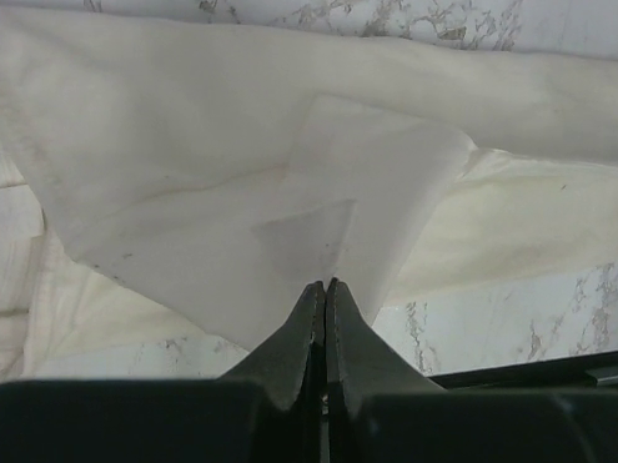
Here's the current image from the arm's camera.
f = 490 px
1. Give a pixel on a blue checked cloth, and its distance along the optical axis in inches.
not in frame
2. Locate any cloth and estimate the distance from the camera (inches).
236,175, 12.7in
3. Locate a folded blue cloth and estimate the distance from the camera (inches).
folded blue cloth not visible
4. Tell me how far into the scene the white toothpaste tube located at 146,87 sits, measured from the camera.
no white toothpaste tube in this image
